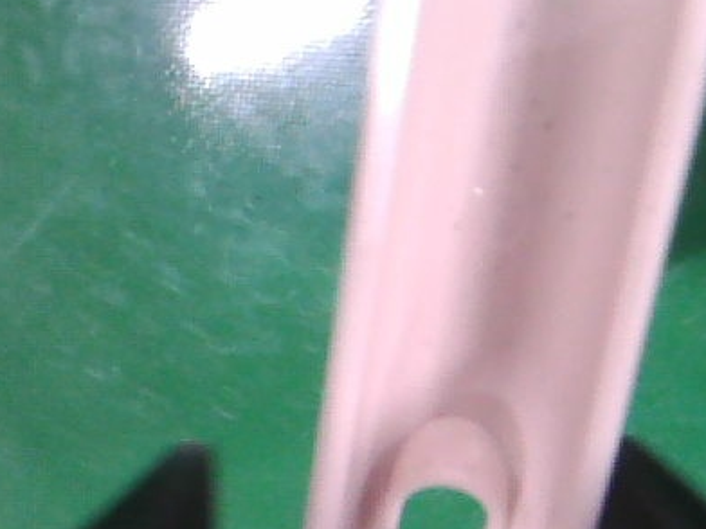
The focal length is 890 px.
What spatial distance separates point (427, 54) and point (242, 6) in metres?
0.06

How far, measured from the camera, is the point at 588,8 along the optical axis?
118mm

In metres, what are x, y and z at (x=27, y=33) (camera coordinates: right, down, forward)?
(-0.061, -0.044, 0.174)

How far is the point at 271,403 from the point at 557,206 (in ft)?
0.36

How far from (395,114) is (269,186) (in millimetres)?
68

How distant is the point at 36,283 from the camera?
8.16 inches

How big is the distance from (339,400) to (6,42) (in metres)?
0.10

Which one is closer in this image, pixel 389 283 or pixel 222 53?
pixel 389 283

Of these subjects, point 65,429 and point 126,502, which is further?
point 65,429

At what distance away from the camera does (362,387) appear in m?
0.12

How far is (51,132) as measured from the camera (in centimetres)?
18.5

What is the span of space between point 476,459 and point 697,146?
0.244ft

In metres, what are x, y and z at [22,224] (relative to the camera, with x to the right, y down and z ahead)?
(-0.072, -0.009, 0.199)

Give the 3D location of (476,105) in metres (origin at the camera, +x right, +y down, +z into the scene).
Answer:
(0.017, -0.022, 0.125)

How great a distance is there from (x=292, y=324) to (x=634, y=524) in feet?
0.34

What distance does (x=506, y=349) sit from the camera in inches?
4.85

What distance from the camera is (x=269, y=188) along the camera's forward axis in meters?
0.18

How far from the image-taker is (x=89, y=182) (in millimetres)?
190

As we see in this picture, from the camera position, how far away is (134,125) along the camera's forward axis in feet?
0.59

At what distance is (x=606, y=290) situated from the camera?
110mm

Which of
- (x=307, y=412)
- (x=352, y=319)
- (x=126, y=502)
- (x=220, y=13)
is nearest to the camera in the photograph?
(x=126, y=502)

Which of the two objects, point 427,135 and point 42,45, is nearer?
point 427,135

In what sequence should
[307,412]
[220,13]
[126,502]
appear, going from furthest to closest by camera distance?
[307,412] > [220,13] > [126,502]
